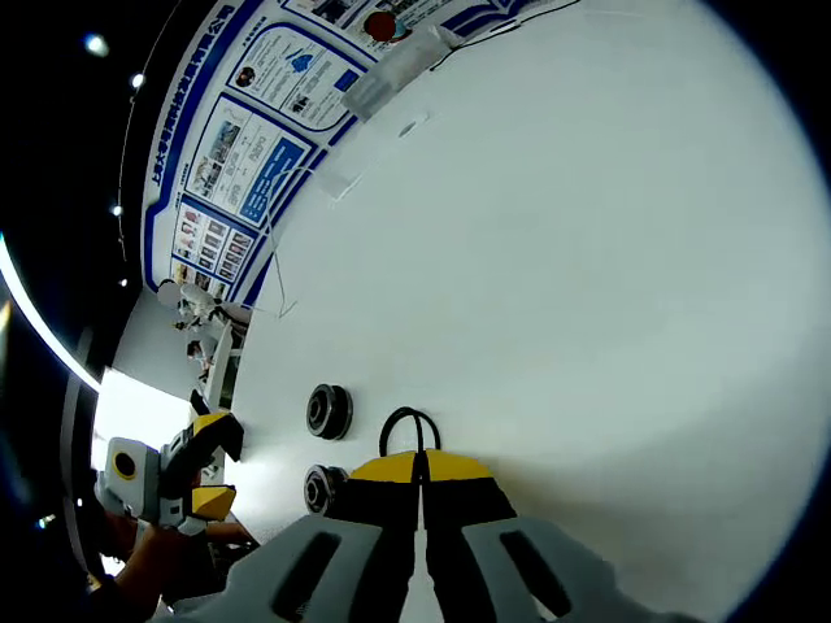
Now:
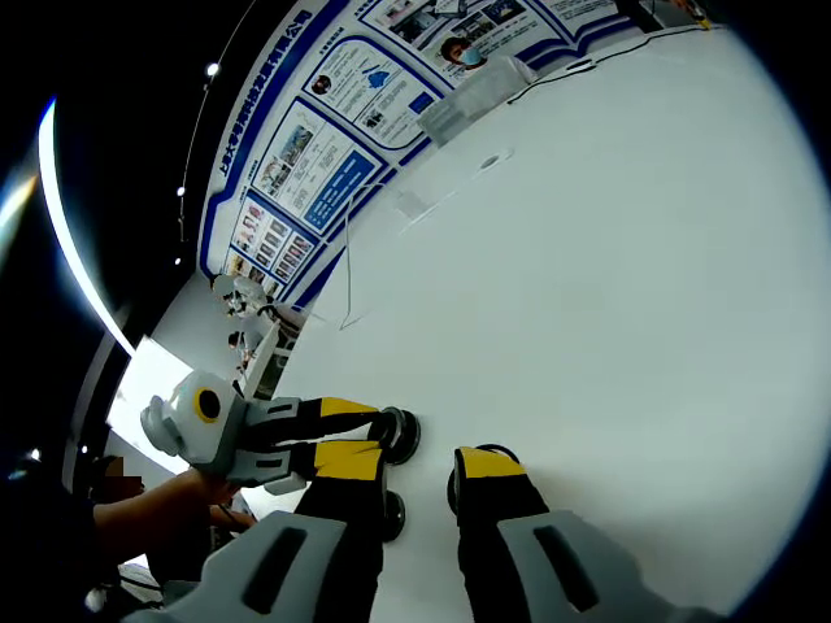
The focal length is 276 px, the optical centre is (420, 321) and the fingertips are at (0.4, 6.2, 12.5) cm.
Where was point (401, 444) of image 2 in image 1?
[334, 418]
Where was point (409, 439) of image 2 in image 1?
[341, 412]
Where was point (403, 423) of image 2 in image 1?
[332, 397]
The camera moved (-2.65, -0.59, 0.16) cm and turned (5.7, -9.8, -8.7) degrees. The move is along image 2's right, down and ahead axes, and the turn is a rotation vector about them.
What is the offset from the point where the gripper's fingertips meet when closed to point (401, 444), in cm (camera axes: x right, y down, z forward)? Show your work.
Match in image 1: (334, 418)
Lens distortion: too large to triangulate
Depth by eye: about 17.4 cm
Right of the camera: about -1.3 cm
Down from the camera: about 8.4 cm
From the fingertips = (right, down, depth) - fingertips = (-1.3, 8.4, 17.4) - (0.4, 6.2, 12.5) = (-1.7, 2.2, 4.9) cm
Would closing now pinch that exact spot? no
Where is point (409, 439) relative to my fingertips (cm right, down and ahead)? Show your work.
Match in image 1: (341, 412)
Lens distortion: too large to triangulate
Depth by eye: about 17.8 cm
Right of the camera: about -0.8 cm
Down from the camera: about 8.1 cm
From the fingertips = (right, down, depth) - fingertips = (-0.8, 8.1, 17.8) - (0.4, 6.2, 12.5) = (-1.2, 1.9, 5.3) cm
Would closing now pinch that exact spot? no
